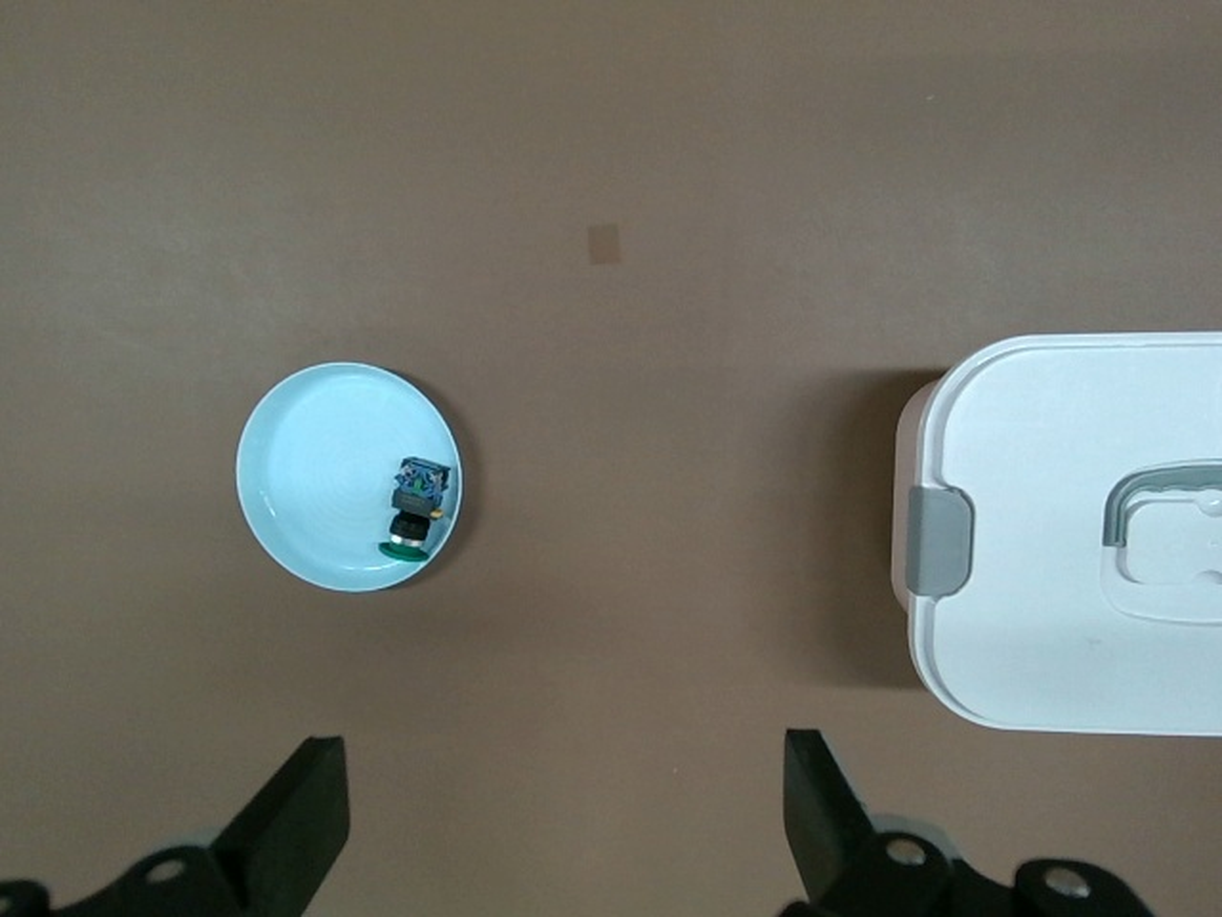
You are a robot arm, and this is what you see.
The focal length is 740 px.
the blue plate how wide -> About 18.5 centimeters, judging by the image.
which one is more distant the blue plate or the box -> The blue plate.
